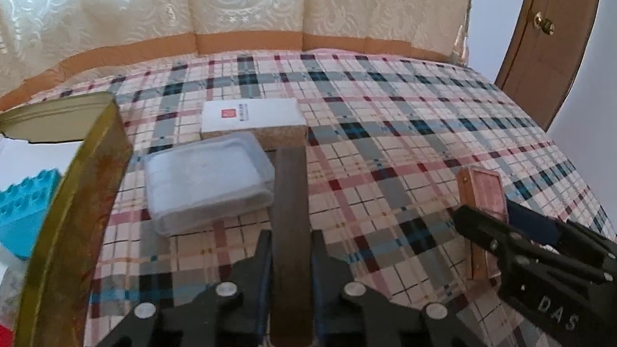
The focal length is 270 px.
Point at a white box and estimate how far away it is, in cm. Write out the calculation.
Position in the image: (277, 122)
Endpoints: (201, 124), (306, 124)
Apparent size = 306 − 201 = 105 px
True size ≈ 7.6 cm
Depth = focal length × true size / apparent size = 270 × 7.6 / 105 = 19.5 cm
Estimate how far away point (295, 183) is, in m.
0.125
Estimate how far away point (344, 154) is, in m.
0.210
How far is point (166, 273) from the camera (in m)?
0.130
